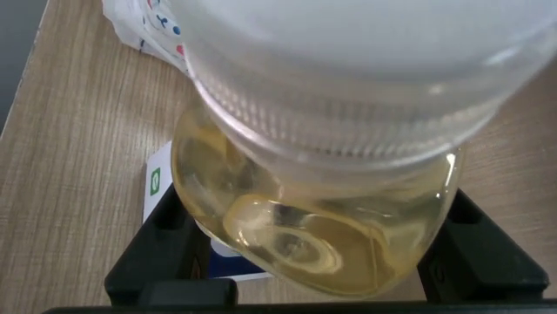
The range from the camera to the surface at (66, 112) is 0.198 metres.
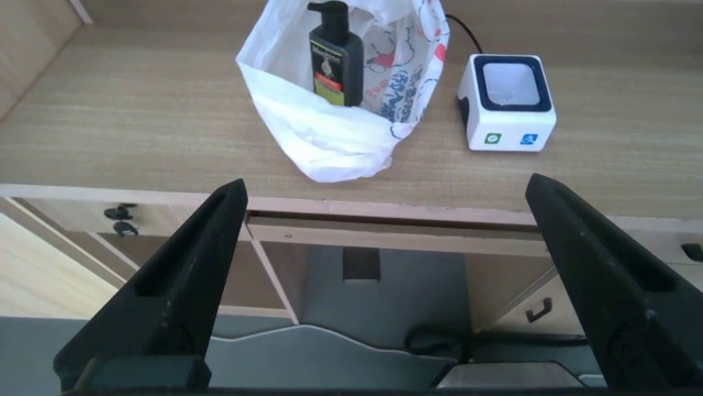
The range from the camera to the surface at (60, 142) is 0.447 metres.
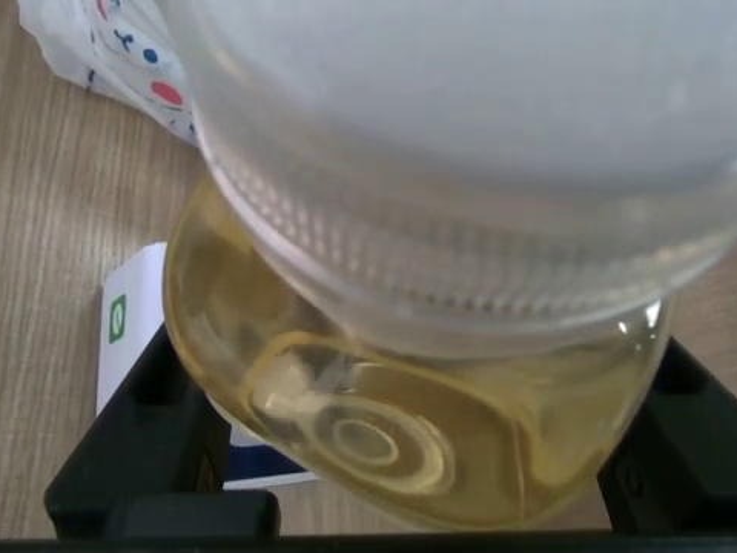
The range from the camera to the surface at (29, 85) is 0.227 metres.
